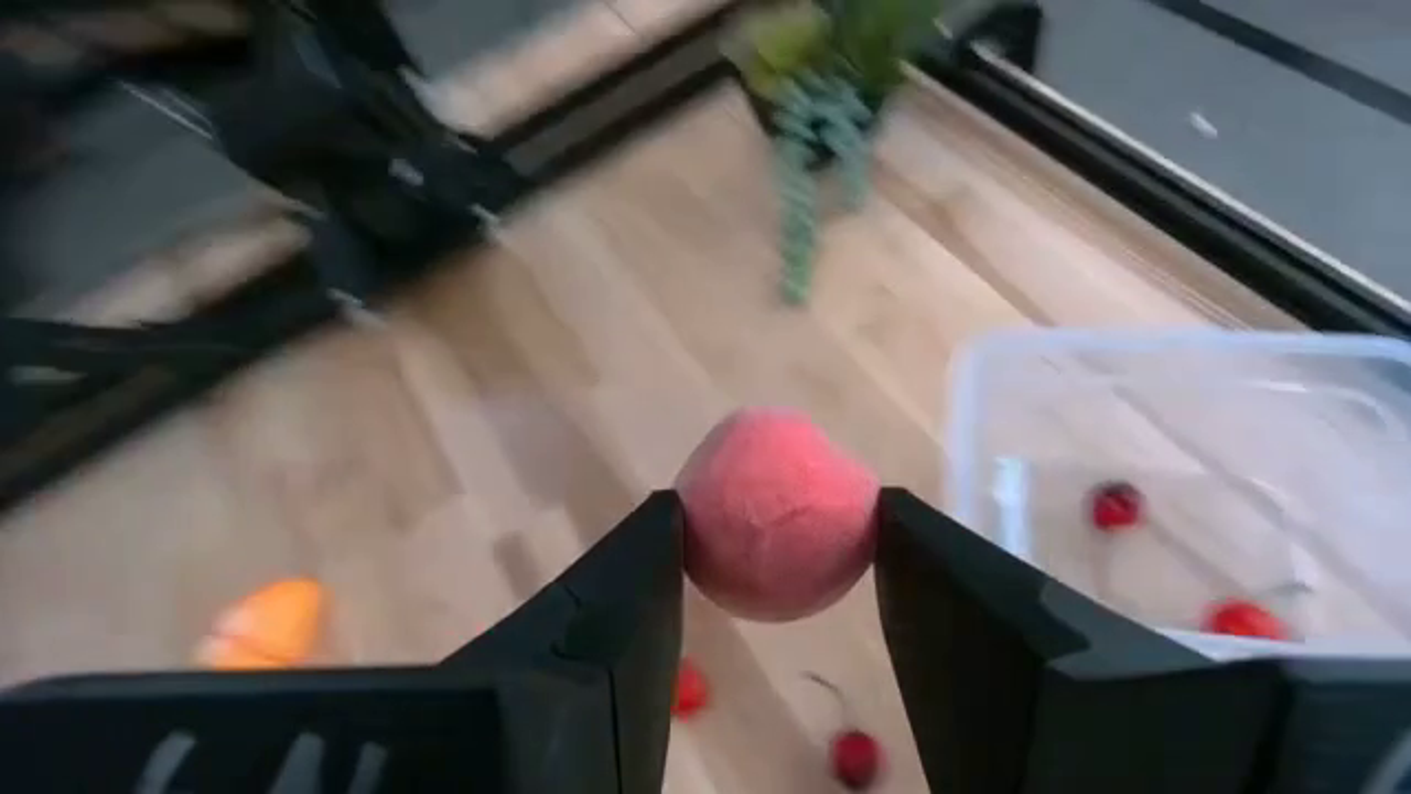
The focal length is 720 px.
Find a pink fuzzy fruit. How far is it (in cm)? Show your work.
Pixel: (777, 492)
Endpoints: (695, 453), (850, 588)
Size in pixels = √((850 - 695)² + (588 - 453)²) = 206 px
True size ≈ 3.0 cm
Distance from the camera = focal length × true size / size in pixels = 720 × 3.0 / 206 = 10.5 cm
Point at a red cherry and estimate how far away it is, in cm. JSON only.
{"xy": [1242, 618], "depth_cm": 28.9}
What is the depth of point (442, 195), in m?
0.478
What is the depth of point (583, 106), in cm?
53.6
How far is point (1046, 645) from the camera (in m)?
0.062
